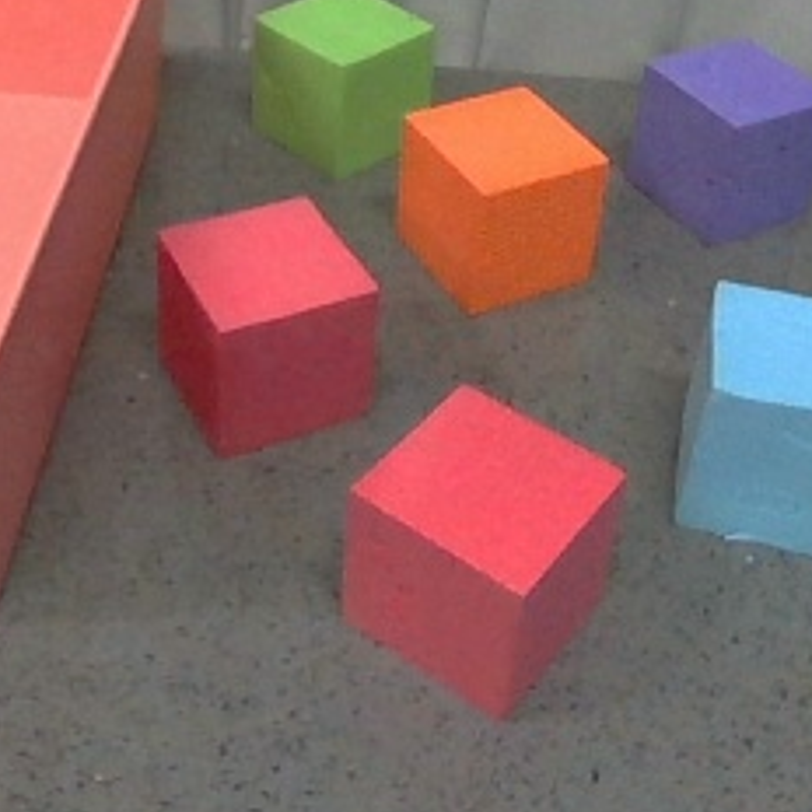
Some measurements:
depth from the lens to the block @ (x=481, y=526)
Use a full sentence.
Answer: Looking through the camera, the block @ (x=481, y=526) is about 39.3 centimetres away.
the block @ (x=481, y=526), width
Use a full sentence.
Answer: The width across the block @ (x=481, y=526) works out to 8.0 centimetres.
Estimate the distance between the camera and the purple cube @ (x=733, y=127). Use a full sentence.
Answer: Relative to the camera, the purple cube @ (x=733, y=127) sits at a depth of 58.2 centimetres.
